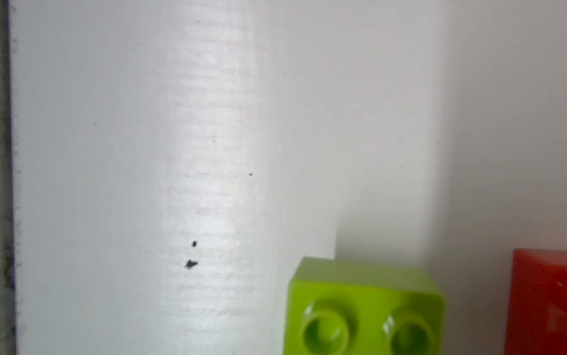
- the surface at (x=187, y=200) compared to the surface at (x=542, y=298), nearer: The surface at (x=542, y=298).
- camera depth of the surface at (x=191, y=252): 10.6cm.
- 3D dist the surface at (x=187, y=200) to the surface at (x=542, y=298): 10.2cm.
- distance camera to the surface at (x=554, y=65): 8.7cm.
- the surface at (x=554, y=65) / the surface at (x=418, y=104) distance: 4.3cm.
